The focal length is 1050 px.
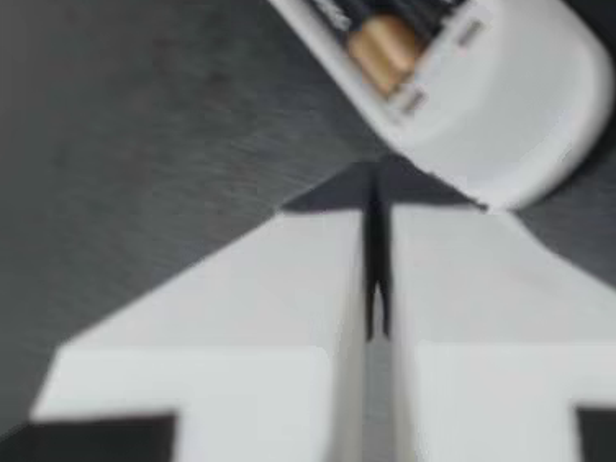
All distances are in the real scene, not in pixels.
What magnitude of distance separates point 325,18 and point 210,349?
0.603 ft

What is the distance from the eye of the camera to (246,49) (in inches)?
11.31

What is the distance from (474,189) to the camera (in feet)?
0.757

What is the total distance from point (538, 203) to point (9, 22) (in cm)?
20.5

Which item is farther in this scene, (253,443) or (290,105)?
(290,105)

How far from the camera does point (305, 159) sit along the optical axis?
10.85 inches

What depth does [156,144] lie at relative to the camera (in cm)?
31.1

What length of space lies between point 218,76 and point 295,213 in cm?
19.7

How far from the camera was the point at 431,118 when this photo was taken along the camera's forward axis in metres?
0.223

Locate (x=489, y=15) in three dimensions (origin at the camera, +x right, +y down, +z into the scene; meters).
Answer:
(0.037, -0.044, 0.211)

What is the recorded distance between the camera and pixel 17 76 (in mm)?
353

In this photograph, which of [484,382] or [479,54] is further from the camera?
[479,54]

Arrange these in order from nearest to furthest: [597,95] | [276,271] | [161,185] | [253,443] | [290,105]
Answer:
[253,443] < [276,271] < [597,95] < [290,105] < [161,185]

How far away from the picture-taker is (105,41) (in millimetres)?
324

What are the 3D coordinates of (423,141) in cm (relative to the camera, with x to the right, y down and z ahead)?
(2.5, -1.9, 22.6)

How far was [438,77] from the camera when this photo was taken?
8.70 inches

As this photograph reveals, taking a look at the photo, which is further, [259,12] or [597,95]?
[259,12]

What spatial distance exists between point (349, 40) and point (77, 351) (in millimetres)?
175

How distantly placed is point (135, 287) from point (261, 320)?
9.85 inches

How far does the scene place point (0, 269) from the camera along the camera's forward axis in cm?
36.1

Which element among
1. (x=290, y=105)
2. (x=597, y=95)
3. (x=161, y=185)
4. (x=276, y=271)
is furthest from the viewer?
(x=161, y=185)

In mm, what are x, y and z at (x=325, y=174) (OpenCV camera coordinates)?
(4, -15, 272)

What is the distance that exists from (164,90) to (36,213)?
7.1 centimetres
